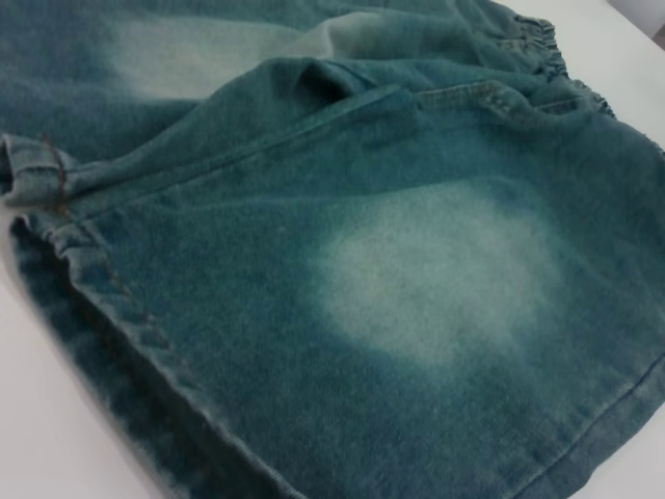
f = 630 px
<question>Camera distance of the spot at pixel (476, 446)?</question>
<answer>23.7 centimeters</answer>
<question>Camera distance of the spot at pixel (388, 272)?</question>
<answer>27.7 centimeters</answer>
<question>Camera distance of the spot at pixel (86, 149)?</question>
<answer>24.9 centimeters</answer>
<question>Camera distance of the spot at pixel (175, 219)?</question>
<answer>23.5 centimeters</answer>
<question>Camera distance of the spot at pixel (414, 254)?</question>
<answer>29.4 centimeters</answer>
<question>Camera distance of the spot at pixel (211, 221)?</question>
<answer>24.4 centimeters</answer>
